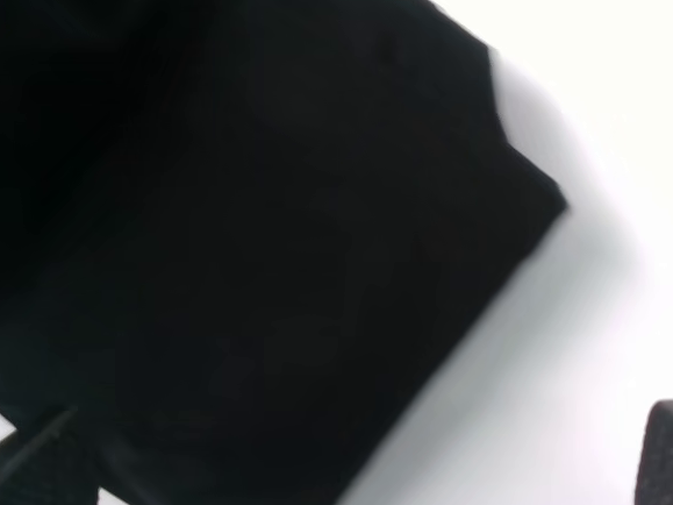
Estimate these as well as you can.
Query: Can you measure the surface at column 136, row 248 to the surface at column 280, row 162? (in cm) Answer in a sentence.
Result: From the surface at column 136, row 248 to the surface at column 280, row 162 it is 5.7cm.
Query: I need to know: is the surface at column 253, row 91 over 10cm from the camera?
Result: Yes.
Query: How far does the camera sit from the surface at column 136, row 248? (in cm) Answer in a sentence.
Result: Along the camera's viewing axis, the surface at column 136, row 248 is 24.0cm out.
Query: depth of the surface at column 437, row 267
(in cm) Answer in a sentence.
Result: The range from the camera to the surface at column 437, row 267 is 24.4cm.
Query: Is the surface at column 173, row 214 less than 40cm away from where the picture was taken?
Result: Yes.
